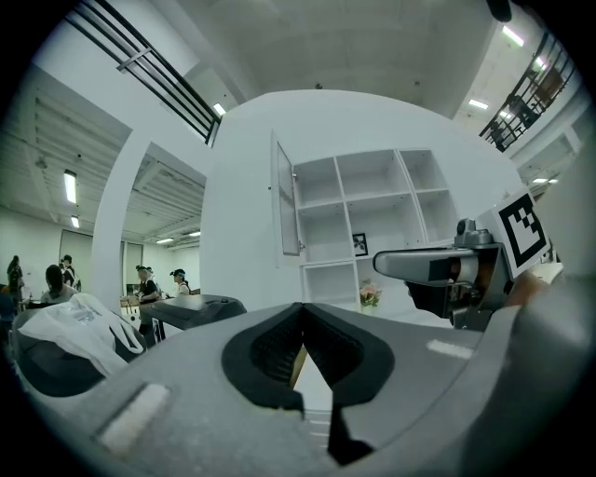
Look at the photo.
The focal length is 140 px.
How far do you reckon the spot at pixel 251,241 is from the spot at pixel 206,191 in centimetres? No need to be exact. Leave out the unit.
92
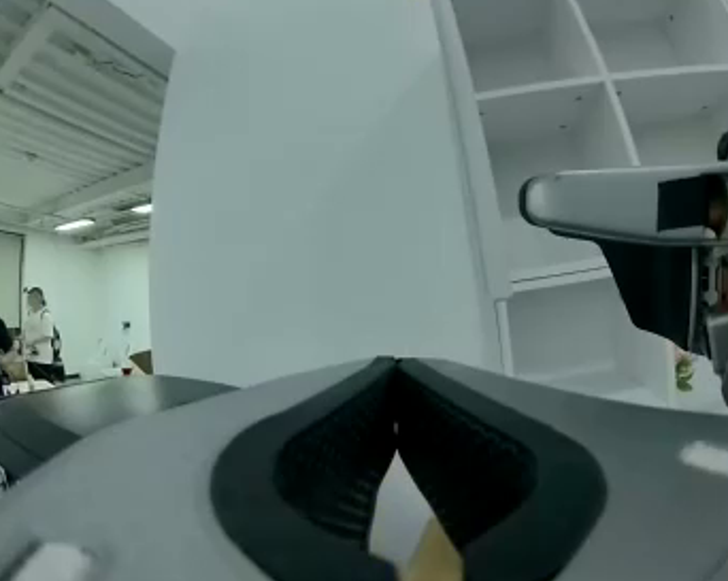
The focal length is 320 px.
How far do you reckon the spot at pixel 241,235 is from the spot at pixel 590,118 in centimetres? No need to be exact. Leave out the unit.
96
